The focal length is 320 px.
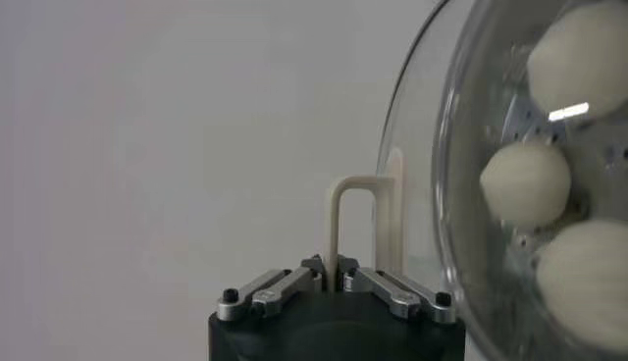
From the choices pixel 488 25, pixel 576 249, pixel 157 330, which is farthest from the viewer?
pixel 157 330

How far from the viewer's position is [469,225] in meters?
0.308

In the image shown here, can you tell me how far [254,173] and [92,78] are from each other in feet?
1.028

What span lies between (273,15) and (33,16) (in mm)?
396

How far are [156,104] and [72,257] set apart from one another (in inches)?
11.05

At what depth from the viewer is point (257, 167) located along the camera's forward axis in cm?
53.9

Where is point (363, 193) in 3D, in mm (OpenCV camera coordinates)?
(80, 20, 541)

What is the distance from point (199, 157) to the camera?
0.536m

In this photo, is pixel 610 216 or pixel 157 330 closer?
pixel 610 216

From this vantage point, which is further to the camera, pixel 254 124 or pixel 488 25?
pixel 254 124

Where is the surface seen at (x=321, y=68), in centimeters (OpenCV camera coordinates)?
(1.0, -19.5, 55.3)

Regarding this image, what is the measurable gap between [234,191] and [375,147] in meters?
0.247

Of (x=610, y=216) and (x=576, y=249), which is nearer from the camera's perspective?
(x=576, y=249)

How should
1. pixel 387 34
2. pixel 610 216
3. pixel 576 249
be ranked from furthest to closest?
1. pixel 387 34
2. pixel 610 216
3. pixel 576 249

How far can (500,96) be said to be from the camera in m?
0.298

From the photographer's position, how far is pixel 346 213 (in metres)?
0.538

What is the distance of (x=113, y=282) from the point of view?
0.513m

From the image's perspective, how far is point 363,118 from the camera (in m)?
0.550

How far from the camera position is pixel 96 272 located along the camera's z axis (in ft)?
1.683

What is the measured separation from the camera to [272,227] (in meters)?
0.530

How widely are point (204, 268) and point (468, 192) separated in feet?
1.341

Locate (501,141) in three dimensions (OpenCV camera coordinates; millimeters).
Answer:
(175, -38, 301)

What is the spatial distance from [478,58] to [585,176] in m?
0.135
